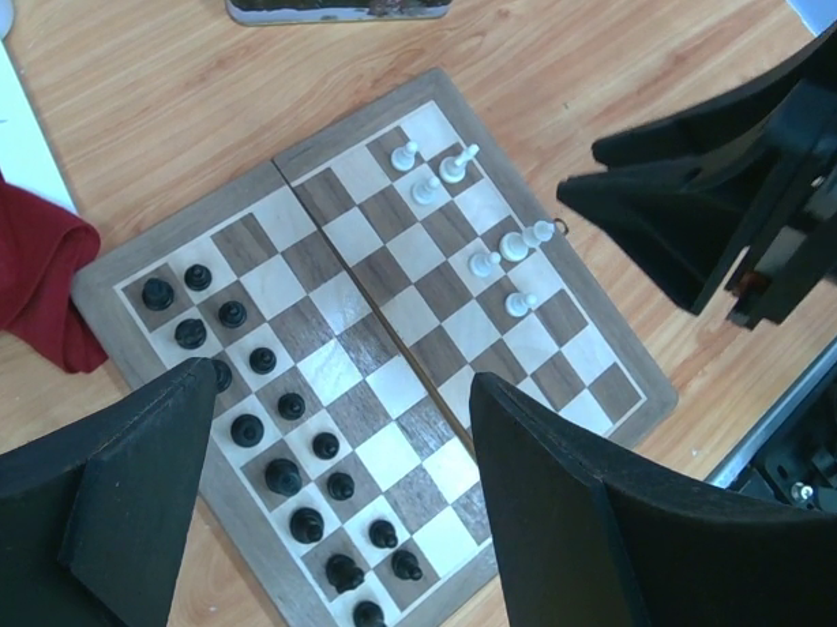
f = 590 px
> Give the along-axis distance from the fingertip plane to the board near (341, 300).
0.153 m.
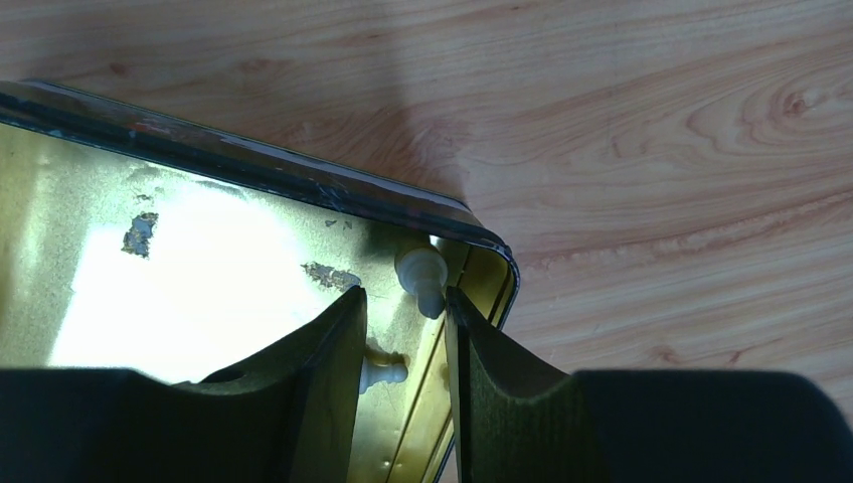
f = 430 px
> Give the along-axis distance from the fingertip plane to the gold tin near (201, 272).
0.015 m.
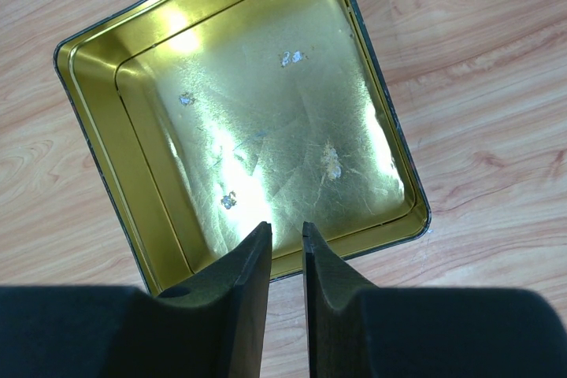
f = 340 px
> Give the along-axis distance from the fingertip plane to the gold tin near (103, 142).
0.070 m.
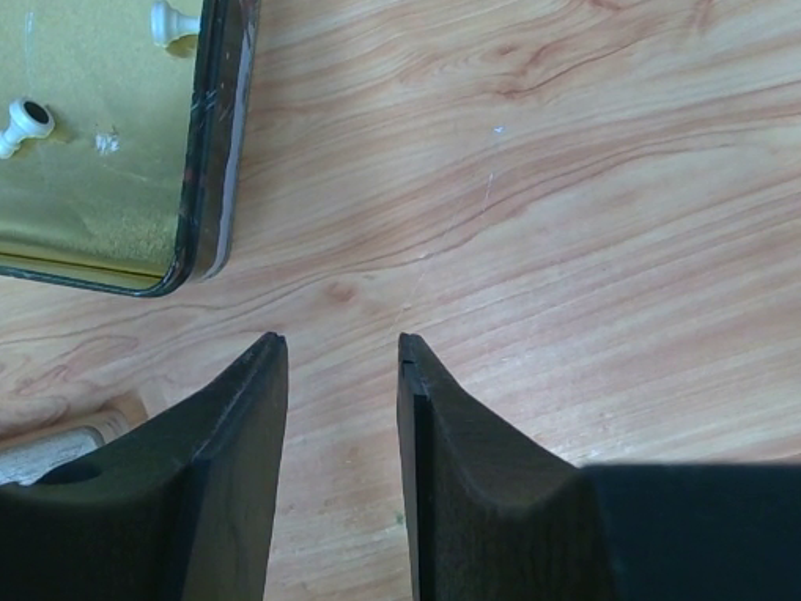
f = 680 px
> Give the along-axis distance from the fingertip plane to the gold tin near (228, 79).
0.103 m.
